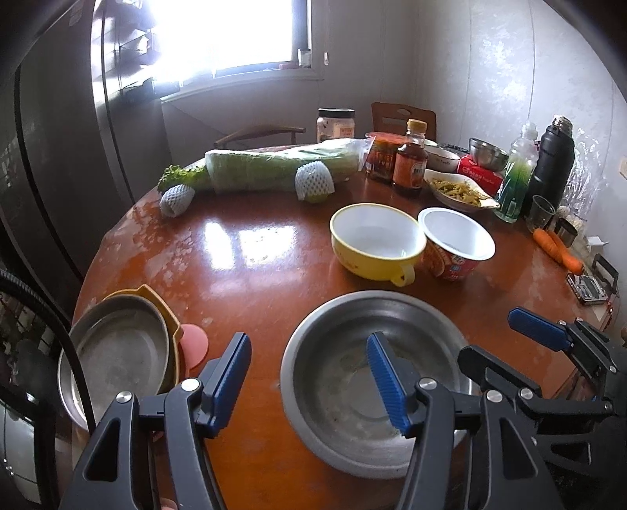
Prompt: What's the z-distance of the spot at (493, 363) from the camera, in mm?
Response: 89 mm from the camera.

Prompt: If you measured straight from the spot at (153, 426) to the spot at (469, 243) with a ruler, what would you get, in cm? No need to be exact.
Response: roughly 37 cm

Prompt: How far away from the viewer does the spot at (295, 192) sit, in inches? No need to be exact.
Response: The camera is 17 in from the spot at (295, 192).

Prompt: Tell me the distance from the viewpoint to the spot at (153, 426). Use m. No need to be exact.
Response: Roughly 0.06 m from the viewpoint.

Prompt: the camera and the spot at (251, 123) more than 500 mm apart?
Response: yes

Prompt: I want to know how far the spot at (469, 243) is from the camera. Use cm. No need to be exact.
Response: 28 cm, roughly.

